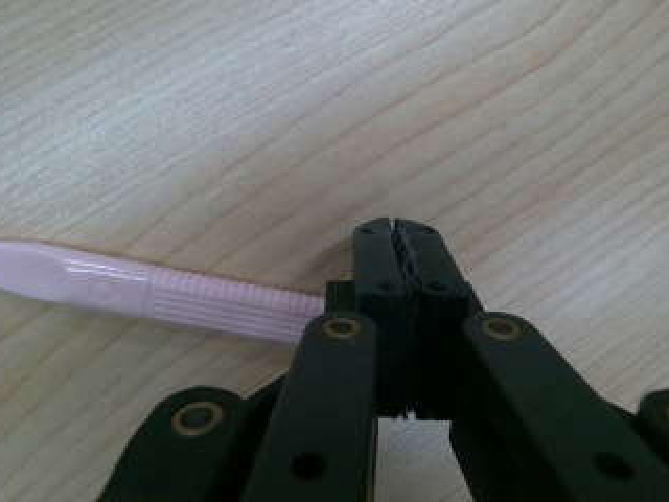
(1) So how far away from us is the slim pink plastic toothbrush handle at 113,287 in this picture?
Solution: 10.5 cm.
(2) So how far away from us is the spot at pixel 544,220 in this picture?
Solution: 11.7 cm.
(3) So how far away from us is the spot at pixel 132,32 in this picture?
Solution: 9.7 cm.
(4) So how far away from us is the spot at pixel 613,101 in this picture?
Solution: 11.5 cm.
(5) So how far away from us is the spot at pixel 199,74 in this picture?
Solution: 10.1 cm.
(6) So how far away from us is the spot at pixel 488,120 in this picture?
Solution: 11.1 cm.
